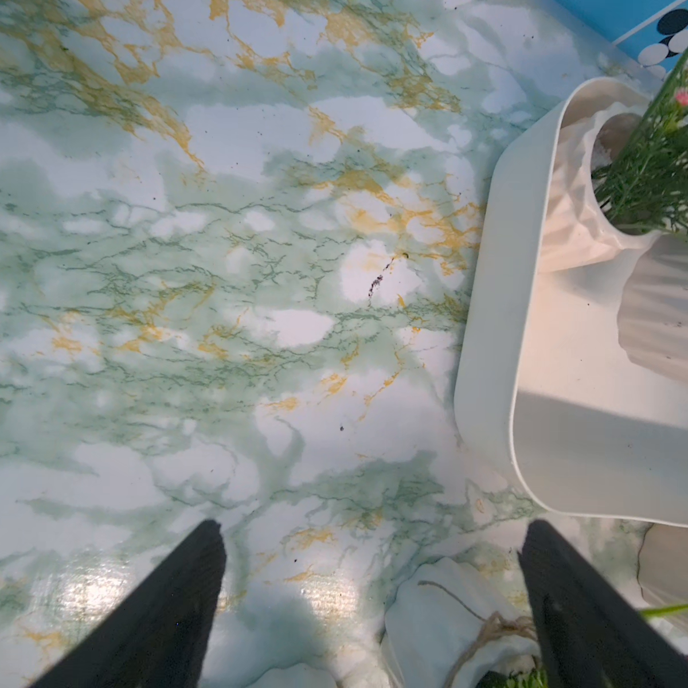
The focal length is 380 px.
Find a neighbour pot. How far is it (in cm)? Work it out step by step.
Position in the image: (441, 610)
Edges: (381, 648), (512, 605)
Size in the image = √((512 − 381)² + (648 − 605)²) = 138 px
True size ≈ 9.0 cm
Distance from the camera = focal length × true size / size in the image = 380 × 9.0 / 138 = 24.8 cm
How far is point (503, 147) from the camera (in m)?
0.304
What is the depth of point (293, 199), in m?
0.247
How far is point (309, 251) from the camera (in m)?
0.250
